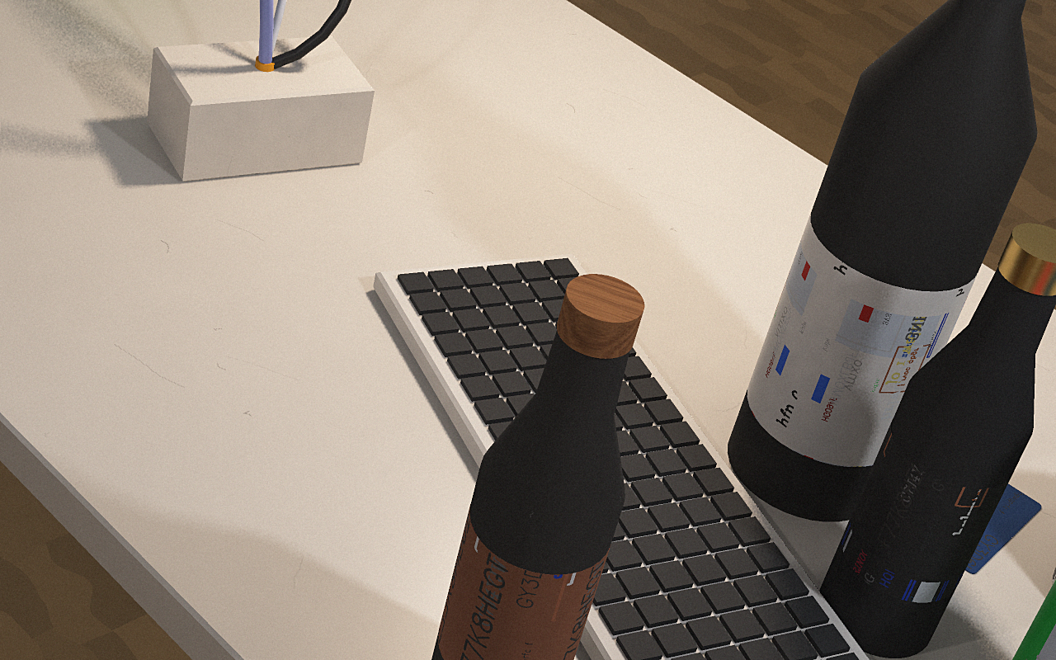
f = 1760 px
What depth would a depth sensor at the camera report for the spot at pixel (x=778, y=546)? 89.5 centimeters
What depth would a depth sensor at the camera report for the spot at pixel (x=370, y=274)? 103.4 centimeters
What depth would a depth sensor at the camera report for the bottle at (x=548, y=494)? 68.0 centimeters
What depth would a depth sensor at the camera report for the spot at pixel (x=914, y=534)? 82.0 centimeters
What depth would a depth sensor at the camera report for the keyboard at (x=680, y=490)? 90.9 centimeters
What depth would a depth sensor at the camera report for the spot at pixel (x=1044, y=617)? 78.8 centimeters
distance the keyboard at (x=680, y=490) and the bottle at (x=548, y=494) 24.0 centimeters
